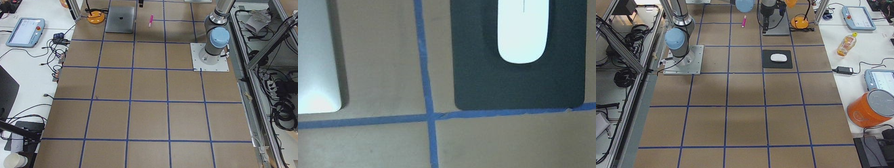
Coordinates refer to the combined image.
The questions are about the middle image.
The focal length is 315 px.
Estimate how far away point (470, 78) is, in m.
0.396
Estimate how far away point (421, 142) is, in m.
0.411
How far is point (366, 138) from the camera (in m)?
0.410
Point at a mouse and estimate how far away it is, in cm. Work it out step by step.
Pixel: (522, 12)
Edges: (498, 12), (549, 12)
Apparent size = 549 − 498 = 51 px
Real size ≈ 5.9 cm
Distance from the camera = focal length × real size / apparent size = 315 × 5.9 / 51 = 36.4 cm
